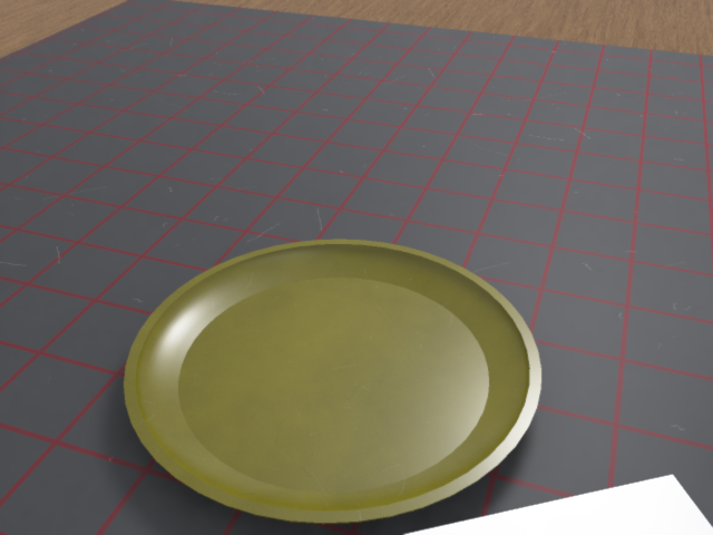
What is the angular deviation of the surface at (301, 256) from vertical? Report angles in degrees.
54

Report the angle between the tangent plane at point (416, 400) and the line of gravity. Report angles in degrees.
90

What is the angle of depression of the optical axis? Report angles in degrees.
35

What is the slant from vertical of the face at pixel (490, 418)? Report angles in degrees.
66

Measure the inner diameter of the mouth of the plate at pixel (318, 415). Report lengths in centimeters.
18

